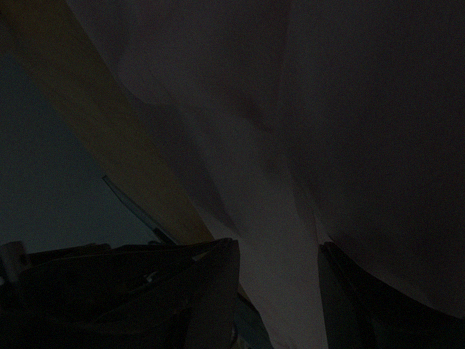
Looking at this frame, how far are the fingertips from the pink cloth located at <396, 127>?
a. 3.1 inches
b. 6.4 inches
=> a.
